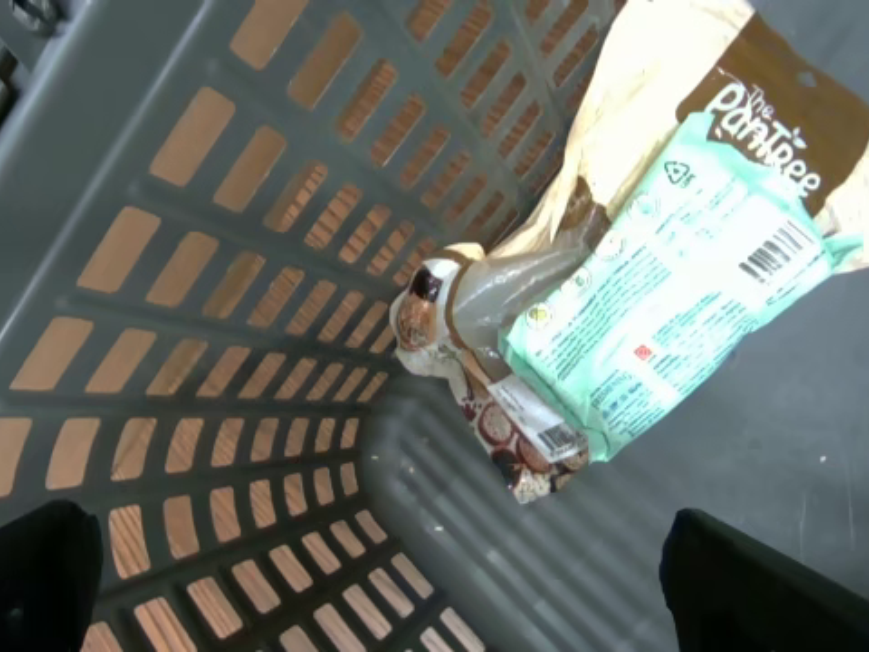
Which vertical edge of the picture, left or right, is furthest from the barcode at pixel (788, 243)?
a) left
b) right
a
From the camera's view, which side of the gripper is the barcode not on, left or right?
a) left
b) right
a
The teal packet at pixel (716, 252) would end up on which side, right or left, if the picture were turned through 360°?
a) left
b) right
b
